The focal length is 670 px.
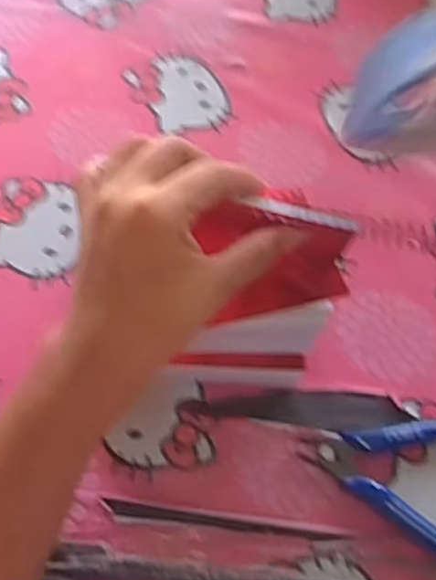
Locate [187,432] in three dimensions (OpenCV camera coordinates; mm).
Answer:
(-20, 87, 424)

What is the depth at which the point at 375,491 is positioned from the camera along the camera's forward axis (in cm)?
42.1

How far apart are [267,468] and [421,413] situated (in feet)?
0.356

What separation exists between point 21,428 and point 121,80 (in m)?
0.332

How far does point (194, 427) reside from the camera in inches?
16.78

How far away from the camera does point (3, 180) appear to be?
1.571 ft

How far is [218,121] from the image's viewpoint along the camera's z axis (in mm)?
533

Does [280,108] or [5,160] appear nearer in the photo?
[5,160]

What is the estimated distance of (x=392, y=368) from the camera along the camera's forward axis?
0.463m

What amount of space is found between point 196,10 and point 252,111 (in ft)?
0.400

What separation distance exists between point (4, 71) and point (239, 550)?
1.297 feet

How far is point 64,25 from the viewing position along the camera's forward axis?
21.73 inches

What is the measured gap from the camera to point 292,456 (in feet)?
1.409

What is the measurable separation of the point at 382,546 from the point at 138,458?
0.487 ft

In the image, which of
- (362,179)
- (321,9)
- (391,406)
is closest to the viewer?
(391,406)

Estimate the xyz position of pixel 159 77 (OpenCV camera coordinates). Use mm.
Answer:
(-49, -177, 544)

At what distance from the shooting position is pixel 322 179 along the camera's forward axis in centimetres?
52.0

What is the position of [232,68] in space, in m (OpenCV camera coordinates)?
(0.011, -0.186, 0.556)

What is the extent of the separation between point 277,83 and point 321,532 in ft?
1.122

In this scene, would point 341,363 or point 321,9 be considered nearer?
point 341,363

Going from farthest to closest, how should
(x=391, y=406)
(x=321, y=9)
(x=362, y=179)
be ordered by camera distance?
(x=321, y=9), (x=362, y=179), (x=391, y=406)

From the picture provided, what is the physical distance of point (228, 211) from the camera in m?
0.341

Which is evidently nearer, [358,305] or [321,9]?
[358,305]
